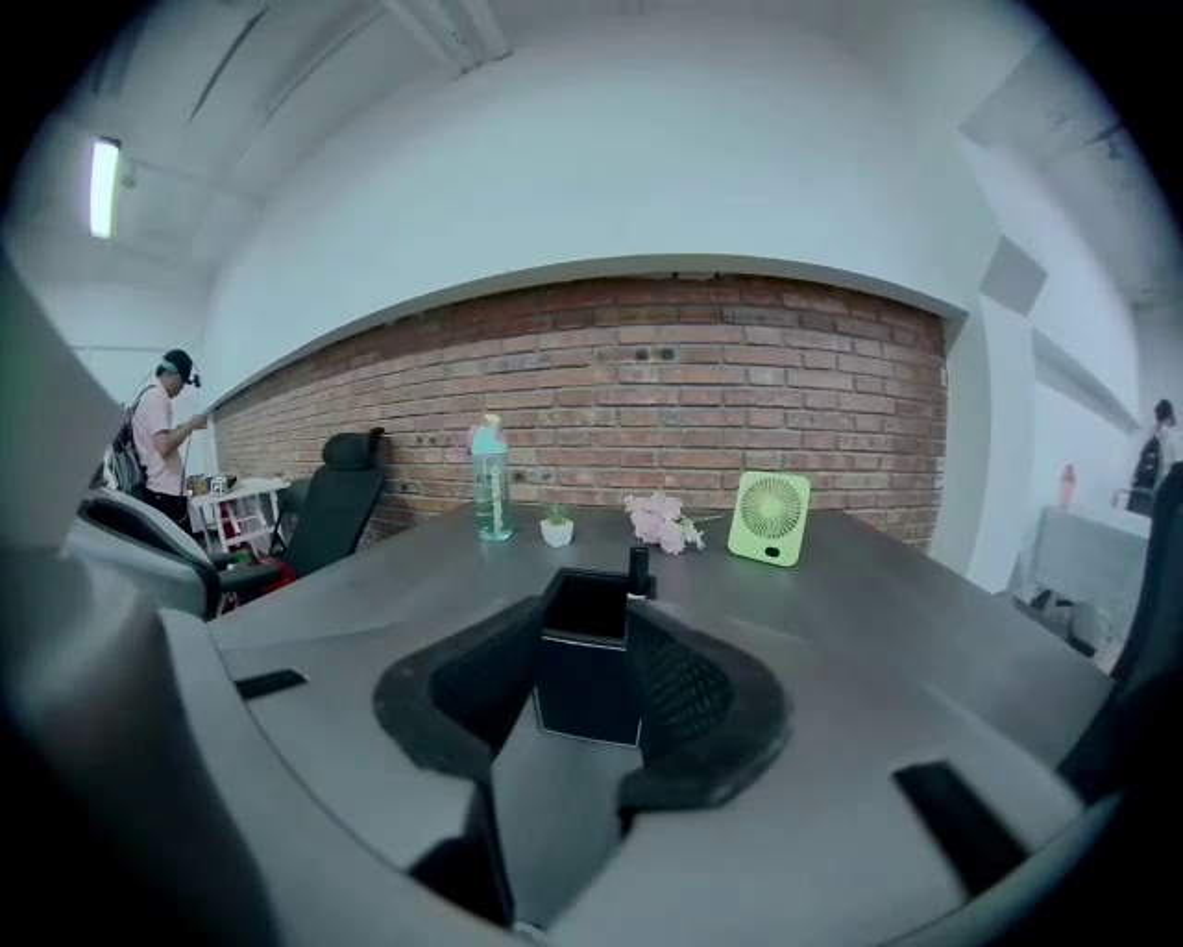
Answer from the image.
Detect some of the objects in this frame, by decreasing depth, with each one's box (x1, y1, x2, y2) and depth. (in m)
pink flower: [632, 509, 664, 544], 0.575 m
teal water bottle: [471, 414, 514, 542], 0.566 m
small potted plant: [540, 505, 573, 547], 0.562 m
pink flower: [651, 492, 682, 522], 0.546 m
pink flower: [658, 522, 686, 555], 0.511 m
green fan: [728, 472, 810, 566], 0.464 m

